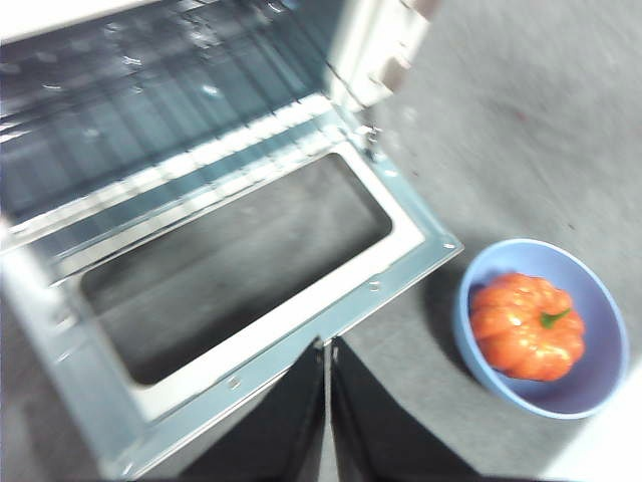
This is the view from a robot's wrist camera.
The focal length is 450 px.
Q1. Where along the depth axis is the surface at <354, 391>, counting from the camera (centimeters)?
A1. 8.8 centimeters

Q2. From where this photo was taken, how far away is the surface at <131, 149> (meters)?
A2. 0.359 meters

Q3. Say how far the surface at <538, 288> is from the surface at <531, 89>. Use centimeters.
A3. 28.1 centimeters

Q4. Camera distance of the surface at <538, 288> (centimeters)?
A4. 36.2 centimeters

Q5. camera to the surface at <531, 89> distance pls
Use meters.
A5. 0.531 meters

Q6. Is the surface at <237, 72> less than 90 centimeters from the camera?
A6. yes

